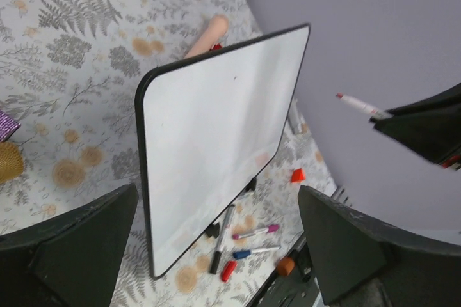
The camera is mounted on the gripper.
distance from camera to the whiteboard at pixel x=212, y=102? 12 inches
left/right distance from the fingertips to the white marker at pixel x=357, y=103 right 6 inches
Ignoring left-right and up-down, how far ahead of the fingers along the gripper's axis is the white marker at pixel x=357, y=103? 7 inches
